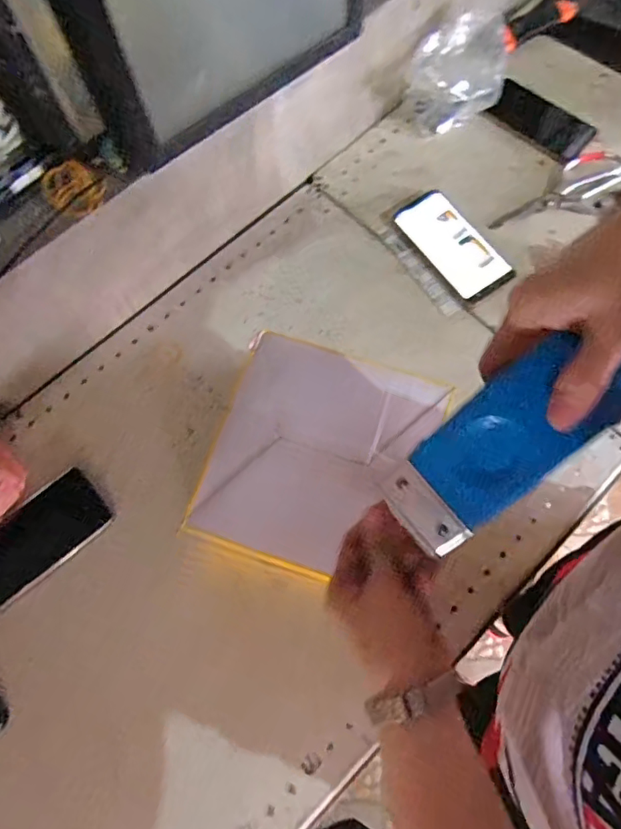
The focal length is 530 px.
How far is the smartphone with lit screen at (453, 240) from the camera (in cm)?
66.6
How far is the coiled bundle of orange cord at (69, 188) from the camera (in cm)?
50.1
